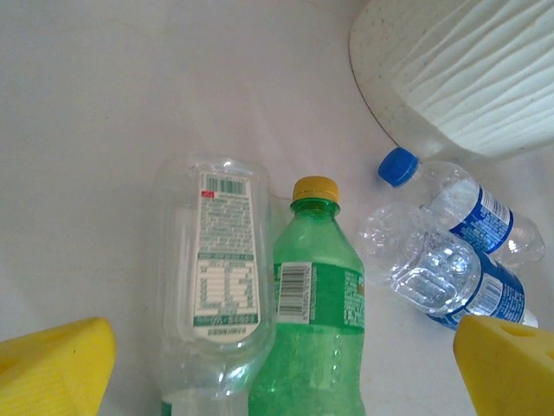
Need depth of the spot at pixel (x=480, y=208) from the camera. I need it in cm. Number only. 27.2
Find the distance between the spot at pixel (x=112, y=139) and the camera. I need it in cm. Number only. 20.5
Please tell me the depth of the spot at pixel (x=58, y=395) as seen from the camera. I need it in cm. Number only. 7.3
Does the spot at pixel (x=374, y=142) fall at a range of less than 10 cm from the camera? no
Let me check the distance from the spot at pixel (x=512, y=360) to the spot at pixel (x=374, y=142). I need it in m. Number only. 0.269
